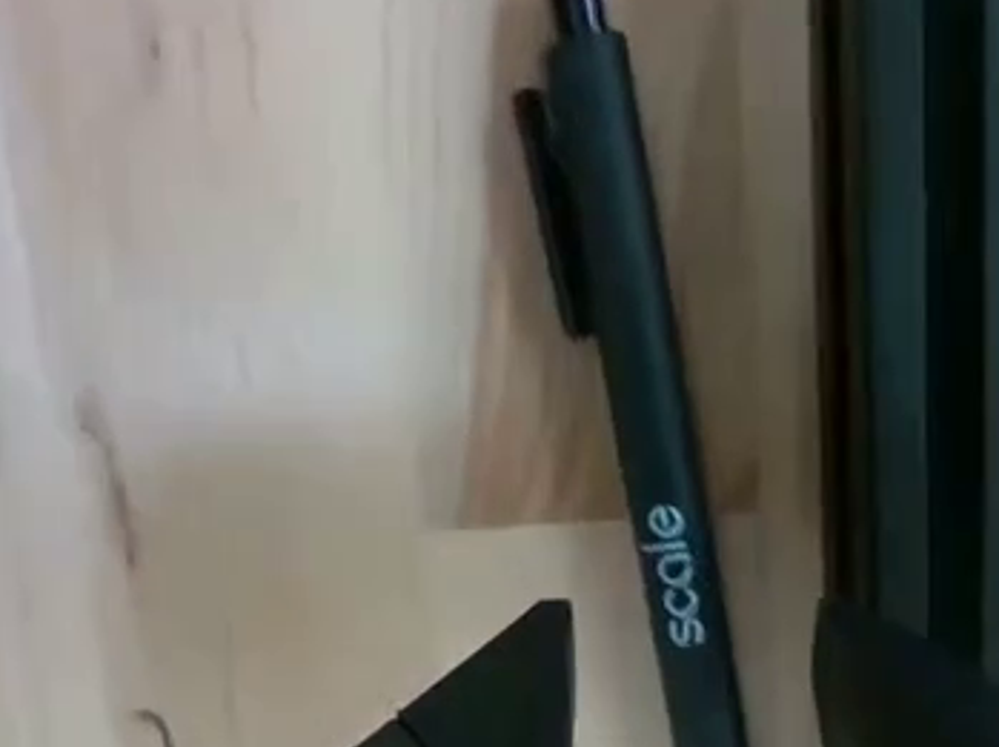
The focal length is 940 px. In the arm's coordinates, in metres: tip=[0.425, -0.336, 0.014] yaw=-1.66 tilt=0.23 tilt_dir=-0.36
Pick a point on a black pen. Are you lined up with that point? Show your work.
Black pen: pixel (654, 525)
Spot straight below the gripper: (703, 636)
Gap right in the image ≈ -0.007 m
Gap up in the image ≈ 0.014 m
Image right, in the arm's axes = (cos(yaw), sin(yaw)) = (cos(-1.66), sin(-1.66)) = (-0.089, -0.996)
Image up, in the arm's axes = (-sin(yaw), cos(yaw)) = (0.996, -0.089)
Move = gap right · image right + gap up · image up = -0.007 · (-0.089, -0.996) + 0.014 · (0.996, -0.089) = (0.015, 0.006) m
Goal = tip + move = (0.425, -0.336) + (0.015, 0.006) = (0.440, -0.330) m
Length of the move = √(0.015² + 0.006²) = 0.016 m
Lined up (within 0.02 m)? 0.016 < 0.02, so yes
